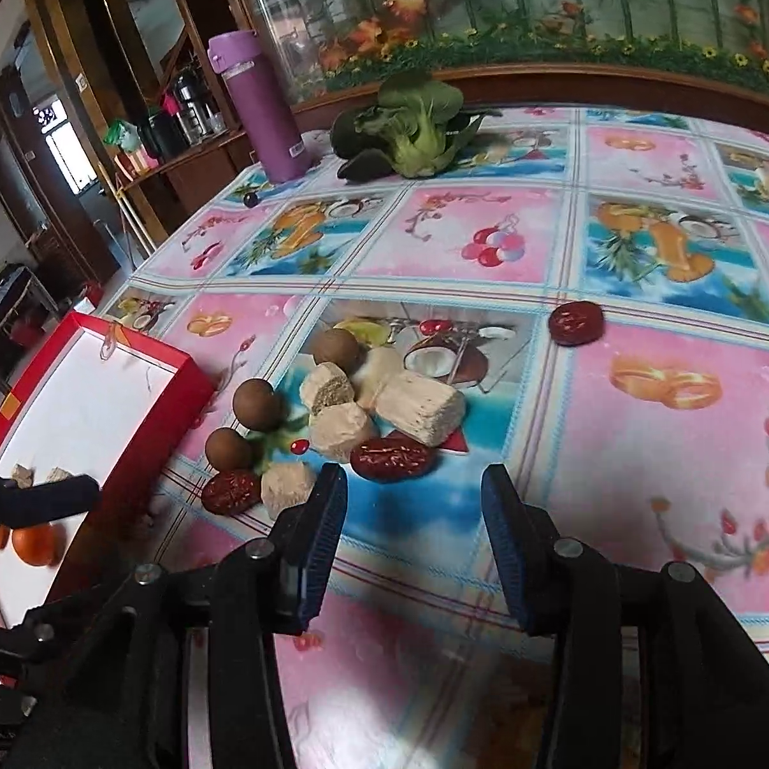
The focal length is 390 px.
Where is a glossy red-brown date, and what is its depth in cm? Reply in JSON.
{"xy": [378, 459], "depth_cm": 14.6}
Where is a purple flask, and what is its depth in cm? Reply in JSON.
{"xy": [246, 54], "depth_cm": 30.9}
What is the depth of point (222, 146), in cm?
114.0
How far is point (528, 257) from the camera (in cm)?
22.1
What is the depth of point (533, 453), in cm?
14.5
